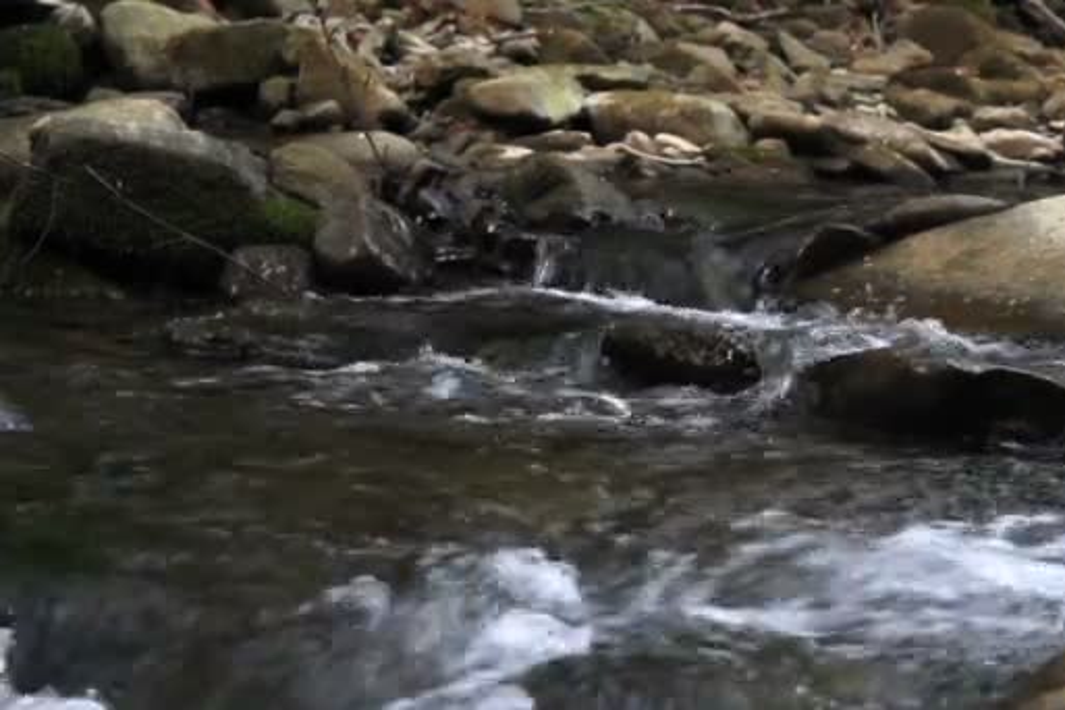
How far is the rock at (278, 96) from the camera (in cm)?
1043.0
